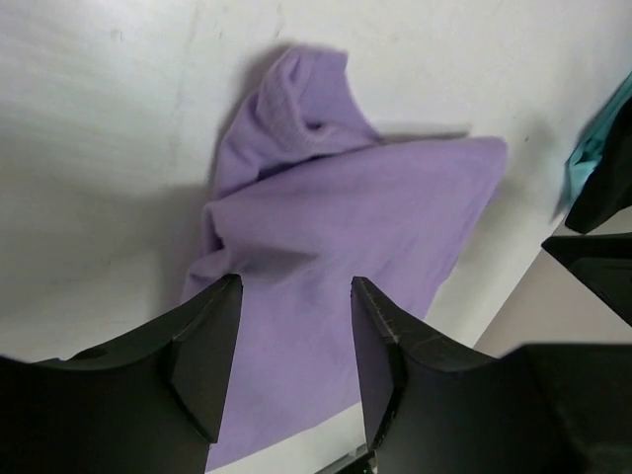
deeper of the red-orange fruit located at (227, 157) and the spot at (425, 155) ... Not in frame.
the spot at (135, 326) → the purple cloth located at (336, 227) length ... 10.6 centimetres.
